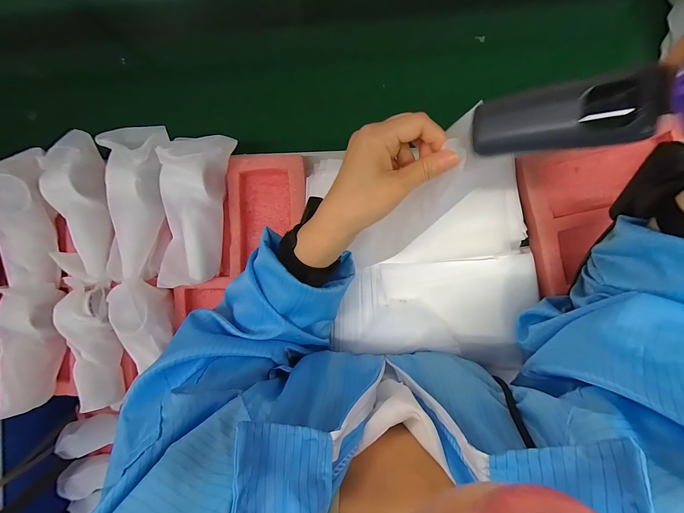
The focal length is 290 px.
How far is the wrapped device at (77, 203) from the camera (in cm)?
36.7
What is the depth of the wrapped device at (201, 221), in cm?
37.0
